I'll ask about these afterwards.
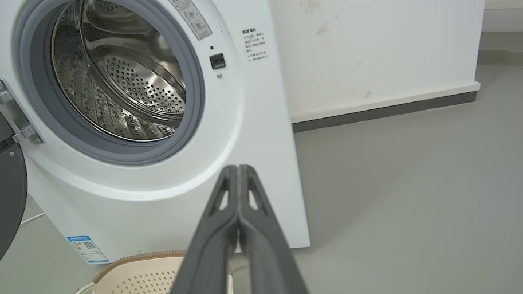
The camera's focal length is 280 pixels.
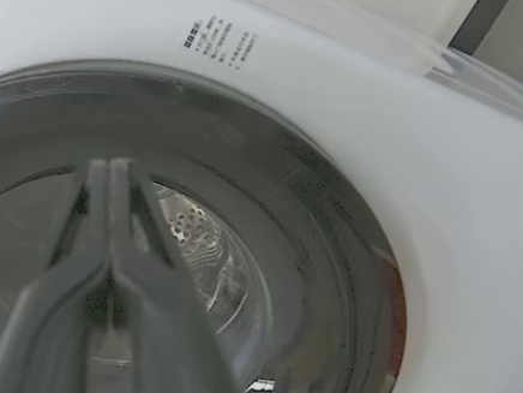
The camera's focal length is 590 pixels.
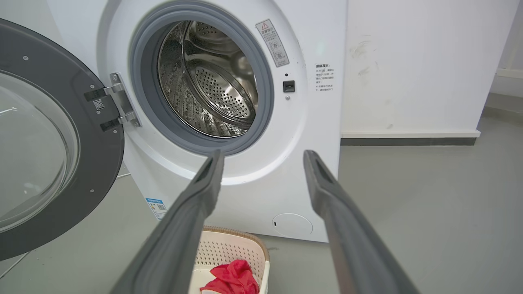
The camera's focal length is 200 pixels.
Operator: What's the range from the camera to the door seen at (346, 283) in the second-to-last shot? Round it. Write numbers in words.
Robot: fifty-one centimetres
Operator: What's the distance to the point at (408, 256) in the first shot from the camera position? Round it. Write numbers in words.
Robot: sixty-four centimetres
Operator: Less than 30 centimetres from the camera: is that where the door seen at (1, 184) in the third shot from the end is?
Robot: no
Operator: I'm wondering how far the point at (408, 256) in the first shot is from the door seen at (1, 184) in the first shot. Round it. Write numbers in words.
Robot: eighty-five centimetres
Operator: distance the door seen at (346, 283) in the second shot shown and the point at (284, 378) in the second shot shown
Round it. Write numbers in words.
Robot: twelve centimetres
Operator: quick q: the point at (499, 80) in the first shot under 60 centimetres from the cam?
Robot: no
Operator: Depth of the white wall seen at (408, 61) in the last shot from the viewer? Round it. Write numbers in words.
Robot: eighty centimetres
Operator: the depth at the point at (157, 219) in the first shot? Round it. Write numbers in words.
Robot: sixty-two centimetres
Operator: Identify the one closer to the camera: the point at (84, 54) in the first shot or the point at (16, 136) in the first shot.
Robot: the point at (16, 136) in the first shot
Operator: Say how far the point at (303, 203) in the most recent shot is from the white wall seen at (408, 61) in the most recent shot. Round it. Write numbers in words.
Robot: seventy-five centimetres
